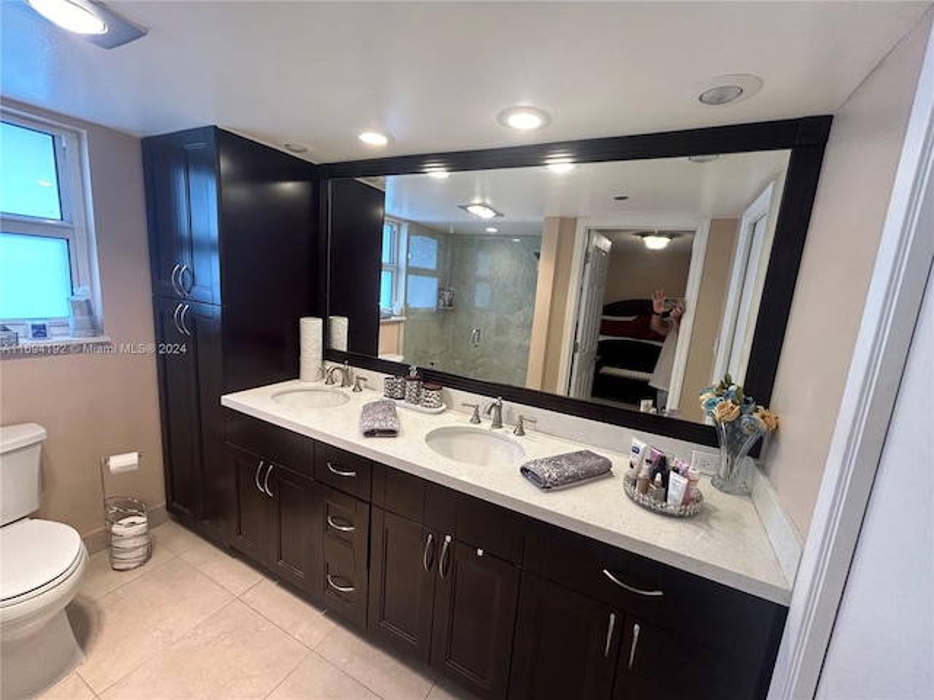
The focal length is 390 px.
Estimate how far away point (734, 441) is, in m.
1.27
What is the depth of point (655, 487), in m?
1.15
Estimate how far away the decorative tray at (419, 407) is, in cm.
187.4
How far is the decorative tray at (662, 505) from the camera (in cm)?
112.5
